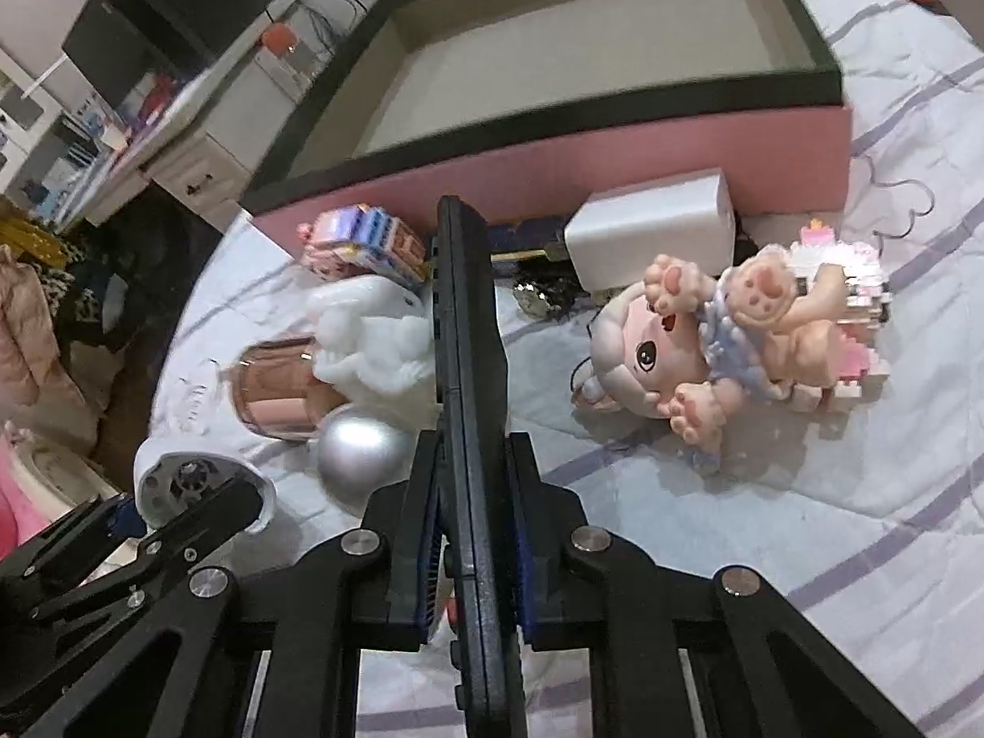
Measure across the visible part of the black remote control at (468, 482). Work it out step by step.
Actual size: about 1.3 cm
Opposite edges: (441, 484), (510, 481)
Size in the image = sqrt((510 - 441)^2 + (484 - 481)^2) = 69 px
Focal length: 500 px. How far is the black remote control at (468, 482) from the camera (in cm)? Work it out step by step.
Depth = focal length * actual size / size in the image = 500 * 1.3 / 69 = 9.4 cm
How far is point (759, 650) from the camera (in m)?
0.048
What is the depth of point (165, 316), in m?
1.557
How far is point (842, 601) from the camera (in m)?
0.088
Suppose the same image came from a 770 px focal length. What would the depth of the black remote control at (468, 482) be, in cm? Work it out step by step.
Depth = focal length * actual size / size in the image = 770 * 1.3 / 69 = 14.5 cm
